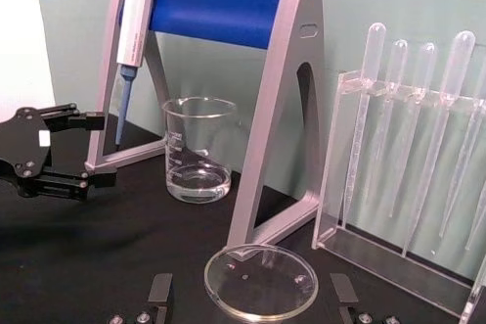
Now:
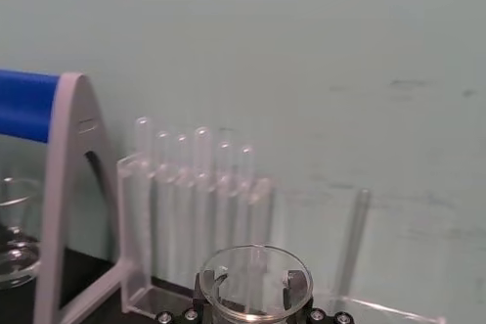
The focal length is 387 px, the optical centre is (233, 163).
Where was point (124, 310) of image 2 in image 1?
[313, 246]
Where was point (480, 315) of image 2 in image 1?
out of view
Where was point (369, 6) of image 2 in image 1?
out of view
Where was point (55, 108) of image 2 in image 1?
[280, 6]
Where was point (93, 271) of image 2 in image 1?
[277, 203]
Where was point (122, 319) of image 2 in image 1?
[313, 254]
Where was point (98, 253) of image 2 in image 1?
[280, 185]
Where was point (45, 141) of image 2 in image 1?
[262, 47]
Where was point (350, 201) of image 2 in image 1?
out of view
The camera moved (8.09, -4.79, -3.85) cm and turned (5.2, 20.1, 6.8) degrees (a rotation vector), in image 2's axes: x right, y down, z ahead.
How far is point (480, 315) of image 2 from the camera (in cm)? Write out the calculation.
Same point in image 1: out of view, so can't triangulate
Depth by eye ≈ 36.7 cm
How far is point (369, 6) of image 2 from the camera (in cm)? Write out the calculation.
Same point in image 1: out of view, so can't triangulate
Depth by eye ≈ 33.0 cm
